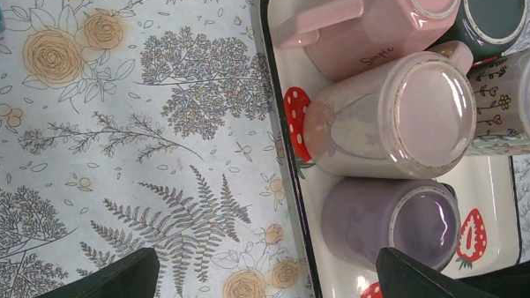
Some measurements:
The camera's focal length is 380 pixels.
**Looking across the image horizontally, which side of the upside-down pink mug at pixel (420, 115) are the gripper fingers on?**
left

**Relative to the gripper, is the dark mug at pixel (489, 15) on the right? (Y/N)**
Y

**In the image, going from the dark mug at pixel (489, 15) to the upside-down pink mug at pixel (420, 115), is the direction up or down?**
down

